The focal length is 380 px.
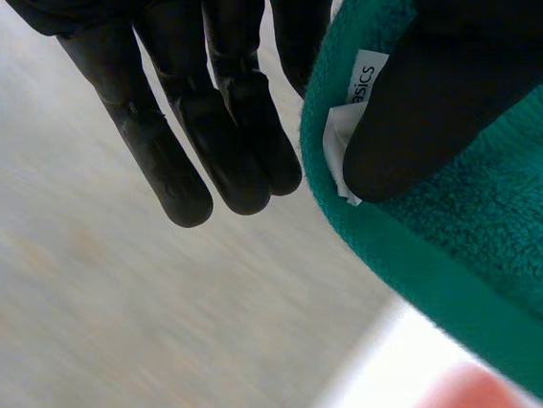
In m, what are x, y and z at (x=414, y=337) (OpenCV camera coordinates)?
(0.189, 0.177, 0.483)

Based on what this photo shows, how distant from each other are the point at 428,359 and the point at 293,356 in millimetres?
197

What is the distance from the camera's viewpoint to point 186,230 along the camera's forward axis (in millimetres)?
553

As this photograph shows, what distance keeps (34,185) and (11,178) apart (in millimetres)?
31

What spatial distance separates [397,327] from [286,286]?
174mm

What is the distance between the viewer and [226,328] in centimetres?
53.3

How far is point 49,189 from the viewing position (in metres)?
0.53

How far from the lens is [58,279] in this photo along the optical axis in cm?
50.4

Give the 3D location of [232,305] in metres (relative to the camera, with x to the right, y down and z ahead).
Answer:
(-0.057, 0.147, 0.542)

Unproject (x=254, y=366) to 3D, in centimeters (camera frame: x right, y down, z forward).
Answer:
(-2.4, 23.2, 52.9)

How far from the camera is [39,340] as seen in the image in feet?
1.58

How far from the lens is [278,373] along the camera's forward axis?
0.53 m

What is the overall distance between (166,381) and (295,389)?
0.596ft

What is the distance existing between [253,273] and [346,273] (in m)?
0.15

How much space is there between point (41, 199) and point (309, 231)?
38.5cm

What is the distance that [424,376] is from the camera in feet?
1.32

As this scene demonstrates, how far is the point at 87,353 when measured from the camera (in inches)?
19.29

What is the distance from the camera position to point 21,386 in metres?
0.47
